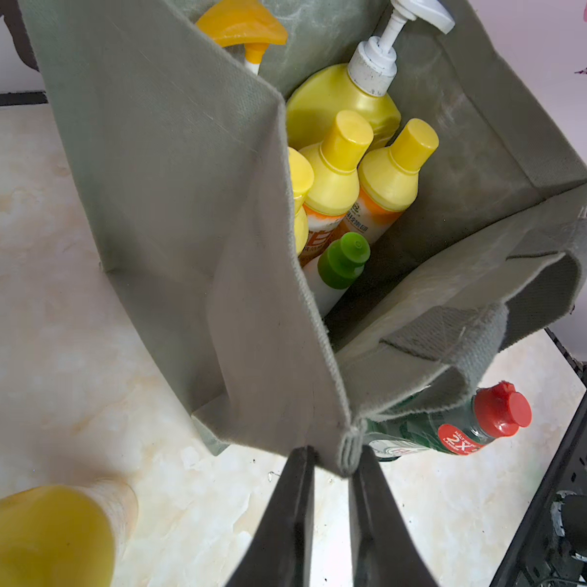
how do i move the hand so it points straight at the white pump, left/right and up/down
3.2 centimetres right; 11.0 centimetres up.
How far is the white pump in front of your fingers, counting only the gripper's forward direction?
About 22.0 centimetres.
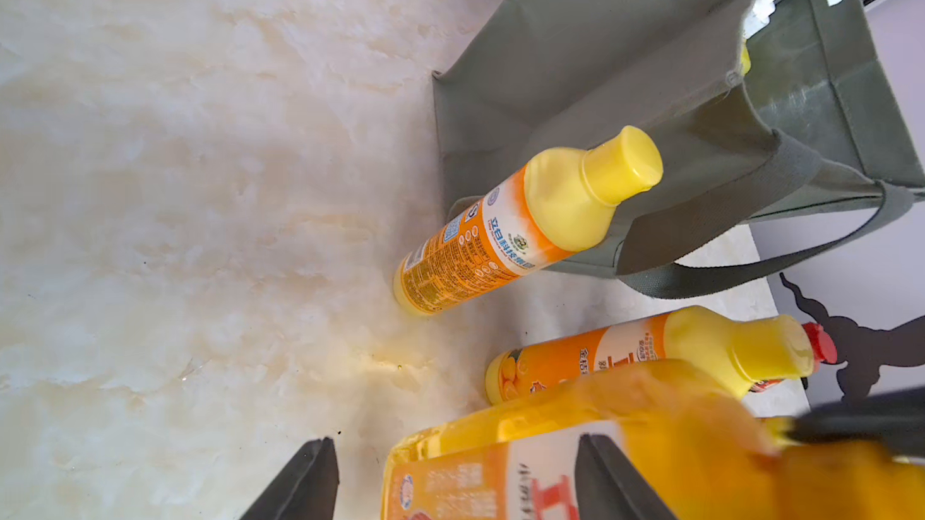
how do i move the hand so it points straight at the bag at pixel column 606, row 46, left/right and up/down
11.5 centimetres right; 5.7 centimetres up.
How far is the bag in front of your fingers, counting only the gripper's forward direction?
About 27.7 centimetres.
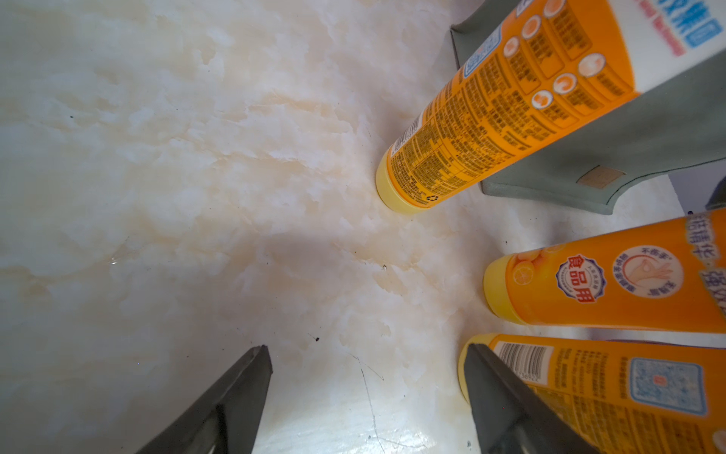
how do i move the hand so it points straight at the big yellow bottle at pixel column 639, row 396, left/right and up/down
10.5 centimetres right; 1.4 centimetres down.
